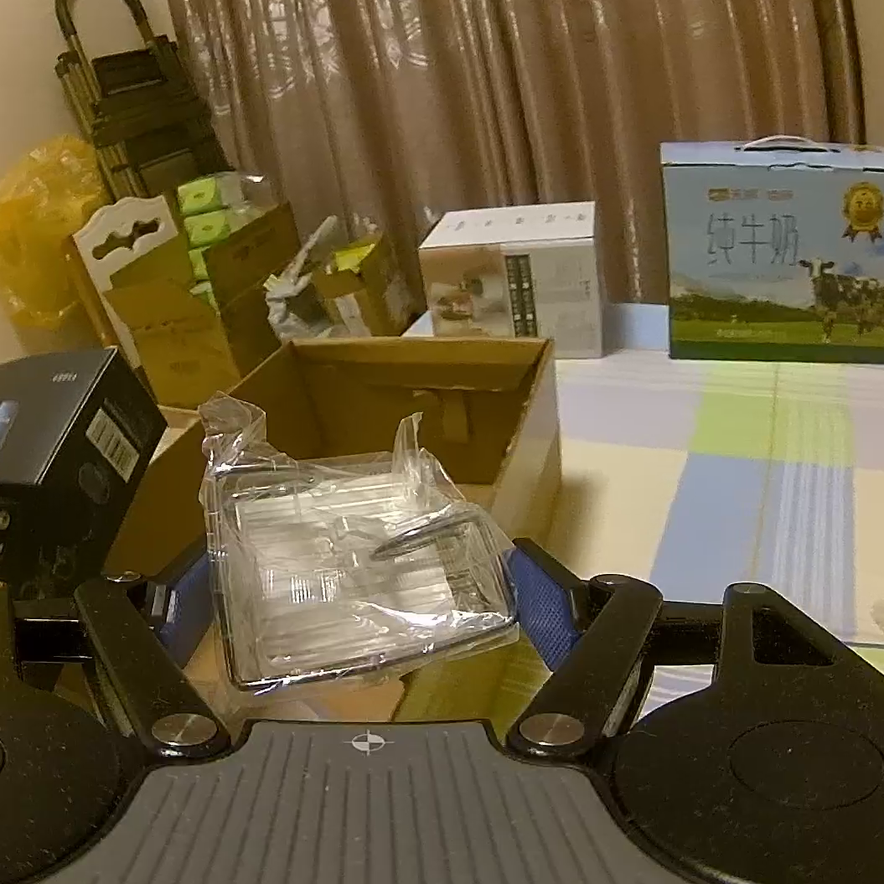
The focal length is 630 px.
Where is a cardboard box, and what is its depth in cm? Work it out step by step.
Location: (519, 271)
Opposite edges: (425, 291), (599, 279)
Apparent span = sqrt((599 - 425)^2 + (291 - 279)^2) = 174 px
Actual span: about 17.9 cm
Depth = focal length * actual span / apparent span = 630 * 17.9 / 174 = 64.8 cm
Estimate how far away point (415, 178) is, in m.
1.64
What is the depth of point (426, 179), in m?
1.63
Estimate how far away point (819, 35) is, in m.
0.91
